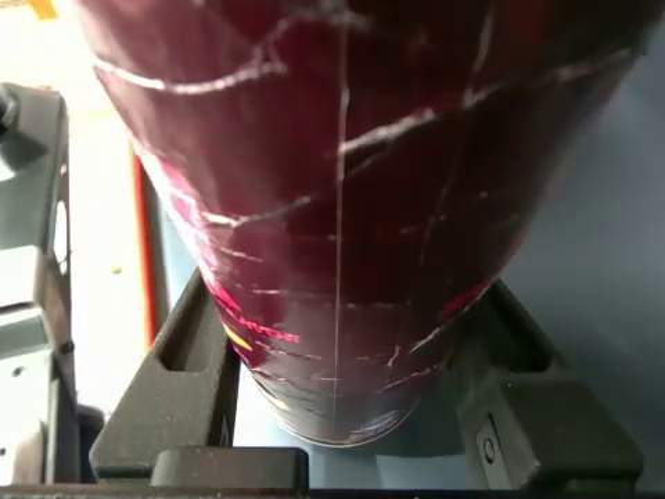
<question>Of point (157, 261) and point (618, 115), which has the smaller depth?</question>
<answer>point (157, 261)</answer>
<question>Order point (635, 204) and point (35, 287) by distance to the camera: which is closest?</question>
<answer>point (635, 204)</answer>
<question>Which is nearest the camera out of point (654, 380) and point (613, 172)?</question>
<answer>point (654, 380)</answer>
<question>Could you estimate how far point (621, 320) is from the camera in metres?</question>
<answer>about 0.202 m</answer>
